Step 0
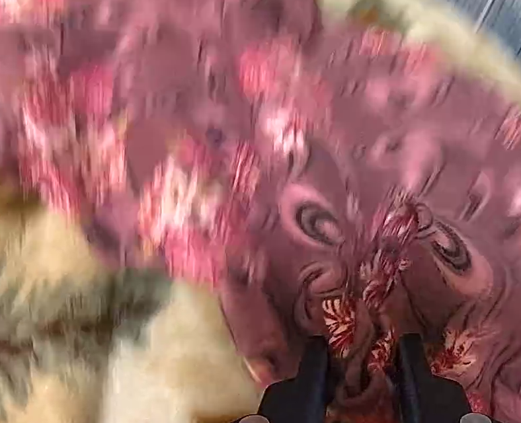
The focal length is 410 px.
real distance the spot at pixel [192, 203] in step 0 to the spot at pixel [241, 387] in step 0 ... 6 cm.
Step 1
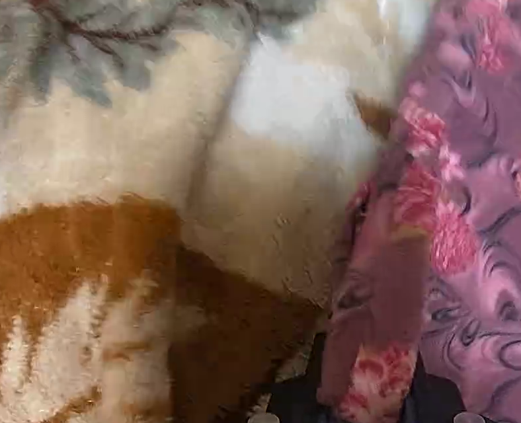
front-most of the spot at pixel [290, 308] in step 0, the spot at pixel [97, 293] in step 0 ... The spot at pixel [290, 308] in step 0.
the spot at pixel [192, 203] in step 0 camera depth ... 14 cm.
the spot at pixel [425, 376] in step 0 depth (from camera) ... 8 cm.
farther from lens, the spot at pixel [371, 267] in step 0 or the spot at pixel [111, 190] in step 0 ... The spot at pixel [111, 190] in step 0.
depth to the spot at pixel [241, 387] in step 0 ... 13 cm.
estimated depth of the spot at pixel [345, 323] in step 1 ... 9 cm.
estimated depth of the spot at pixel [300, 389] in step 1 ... 9 cm.
